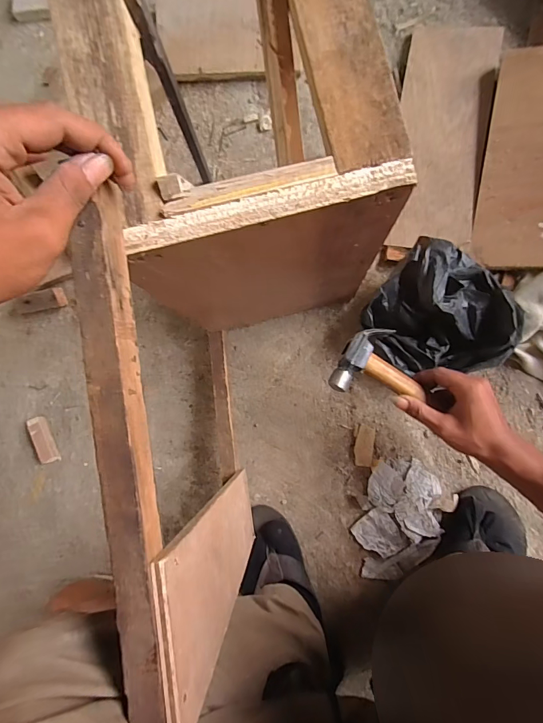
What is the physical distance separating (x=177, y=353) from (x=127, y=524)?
1.395 feet

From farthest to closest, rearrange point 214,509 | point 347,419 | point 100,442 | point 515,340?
point 347,419 → point 515,340 → point 214,509 → point 100,442

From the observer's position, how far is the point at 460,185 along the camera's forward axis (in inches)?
21.47

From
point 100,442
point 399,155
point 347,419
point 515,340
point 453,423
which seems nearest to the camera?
point 100,442

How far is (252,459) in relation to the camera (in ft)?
1.937

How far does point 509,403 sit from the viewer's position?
0.521 m

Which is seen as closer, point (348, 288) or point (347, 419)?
point (348, 288)

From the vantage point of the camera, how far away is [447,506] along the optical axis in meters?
0.508

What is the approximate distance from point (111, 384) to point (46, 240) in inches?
3.24

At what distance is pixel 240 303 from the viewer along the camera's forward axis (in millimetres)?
470

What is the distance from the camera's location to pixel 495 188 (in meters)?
0.524

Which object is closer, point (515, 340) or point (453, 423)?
point (453, 423)

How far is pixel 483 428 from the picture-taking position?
39.2cm

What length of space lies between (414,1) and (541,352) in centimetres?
57.7

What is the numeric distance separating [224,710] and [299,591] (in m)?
0.234

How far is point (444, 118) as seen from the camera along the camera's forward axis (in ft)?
1.824

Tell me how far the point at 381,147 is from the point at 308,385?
14.68 inches

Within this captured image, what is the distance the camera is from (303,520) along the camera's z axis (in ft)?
1.858

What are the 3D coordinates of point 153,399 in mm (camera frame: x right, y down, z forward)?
(-188, 64, 632)

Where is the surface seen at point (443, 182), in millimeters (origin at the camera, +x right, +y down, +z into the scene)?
(257, -264, 555)

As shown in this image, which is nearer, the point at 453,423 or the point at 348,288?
the point at 453,423

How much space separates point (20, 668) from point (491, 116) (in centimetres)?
75.9

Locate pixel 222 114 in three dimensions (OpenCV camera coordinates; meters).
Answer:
(-0.075, -0.397, 0.638)
